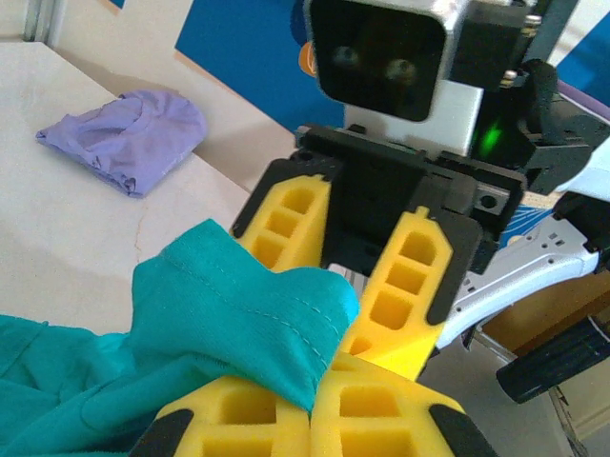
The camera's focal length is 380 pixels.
Query: Compared with the spot at <372, 45>, is the spot at <14, 264> farther from the camera?
Result: yes
Query: depth from camera for the spot at <208, 178>
Answer in cm. No need to be exact.
Result: 67
Query: Distance of the spot at <16, 244> from the lens? Answer in cm. No need to be exact.
Result: 39
Query: Roughly how far is the spot at <180, 142> from the spot at <14, 264> in the actual scene? Answer in cm. No need to be exact.
Result: 32
